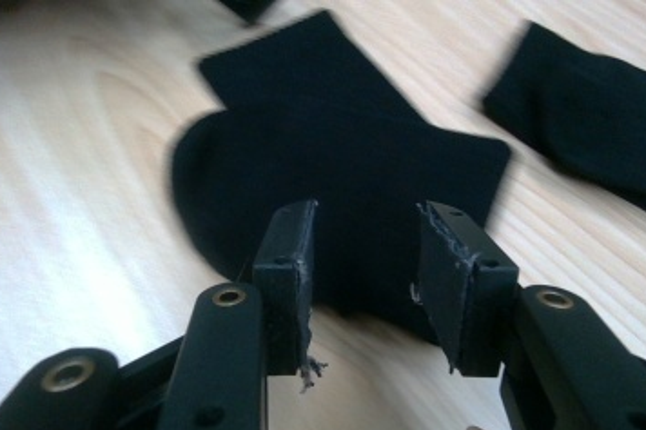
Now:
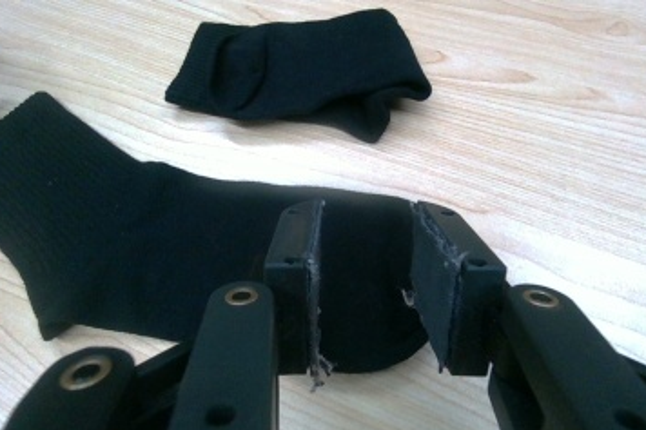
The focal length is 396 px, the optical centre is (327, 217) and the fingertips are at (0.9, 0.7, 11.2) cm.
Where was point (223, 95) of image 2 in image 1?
[545, 121]
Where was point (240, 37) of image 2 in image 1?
[581, 61]
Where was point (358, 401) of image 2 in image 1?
out of view
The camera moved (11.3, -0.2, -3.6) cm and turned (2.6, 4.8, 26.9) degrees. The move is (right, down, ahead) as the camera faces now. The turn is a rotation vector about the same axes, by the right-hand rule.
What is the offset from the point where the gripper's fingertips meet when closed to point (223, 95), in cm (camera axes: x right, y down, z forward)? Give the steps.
Match in image 1: (545, 121)
Lens distortion: small
Corrected for the turn = (545, 121) rotated by (-2.6, -4.8, -26.9) degrees = (443, 66)
Disparity in x = 443 - 223 = 220 px
Pixels from centre = 443 - 327 = 116 px
Depth = (focal length * move right - pixels from centre * move ahead) / disparity = (396 * 11.3 - 116 * (-3.6)) / 220 = (4474.8 - (-417.6)) / 220 = 4892.4 / 220 = 22.2 cm
Right of the camera = (x - centre x) * depth / focal length = (223 - 327) * 22.2 / 396 = -5.8 cm
Down from the camera = (y - centre y) * depth / focal length = (95 - 217) * 22.2 / 396 = -6.8 cm
Offset = (right, down, depth) - fingertips = (-5.8, -6.8, 22.2) - (0.9, 0.7, 11.2) = (-6.7, -7.5, 11.0) cm
Is that point where the fingertips would close? no
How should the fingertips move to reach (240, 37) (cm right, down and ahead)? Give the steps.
Match in image 1: (581, 61)
Lens distortion: small
Corrected for the turn = (581, 61) rotated by (-2.6, -4.8, -26.9) degrees = (447, 2)
Disparity in x = 447 - 240 = 207 px
Pixels from centre = 447 - 327 = 120 px
Depth = (focal length * move right - pixels from centre * move ahead) / disparity = (396 * 11.3 - 120 * (-3.6)) / 207 = (4474.8 - (-432)) / 207 = 4906.8 / 207 = 23.7 cm
Right of the camera: about -5.3 cm
Down from the camera: about -10.9 cm
Offset = (right, down, depth) - fingertips = (-5.3, -10.9, 23.7) - (0.9, 0.7, 11.2) = (-6.2, -11.6, 12.5) cm
Is that point where the fingertips would close? no
